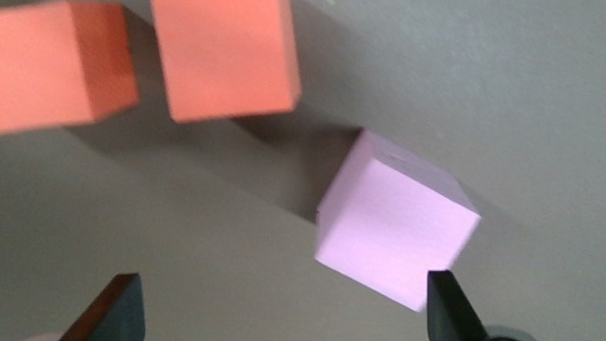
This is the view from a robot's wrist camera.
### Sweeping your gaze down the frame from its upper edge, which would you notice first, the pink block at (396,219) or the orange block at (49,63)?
the orange block

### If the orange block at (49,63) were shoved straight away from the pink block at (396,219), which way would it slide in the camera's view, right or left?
left

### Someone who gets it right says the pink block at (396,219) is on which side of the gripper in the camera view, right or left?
right

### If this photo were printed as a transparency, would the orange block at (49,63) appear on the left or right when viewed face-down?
right

